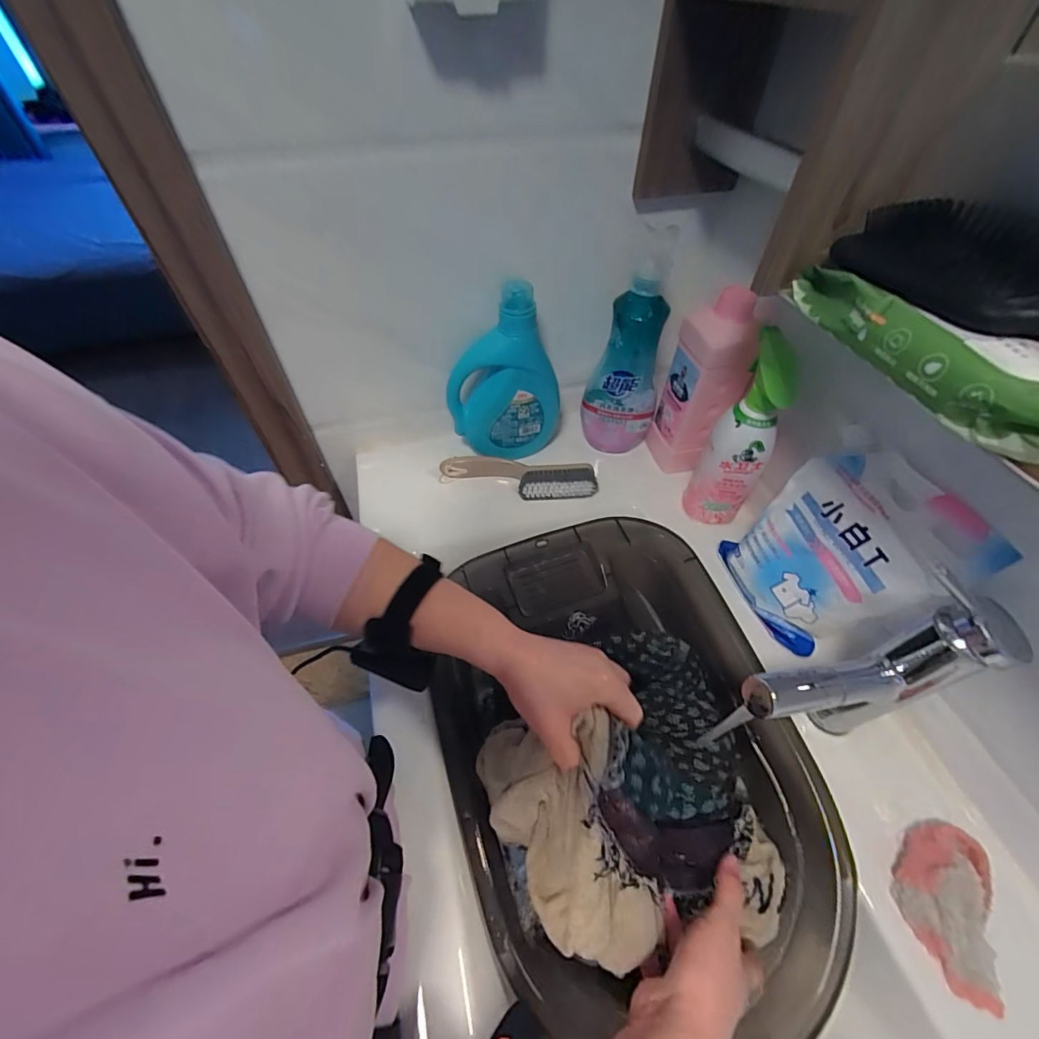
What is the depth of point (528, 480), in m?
0.61
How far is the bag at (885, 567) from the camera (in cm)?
45.0
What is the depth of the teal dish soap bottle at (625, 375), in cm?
60.8
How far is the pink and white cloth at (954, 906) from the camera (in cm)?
36.0
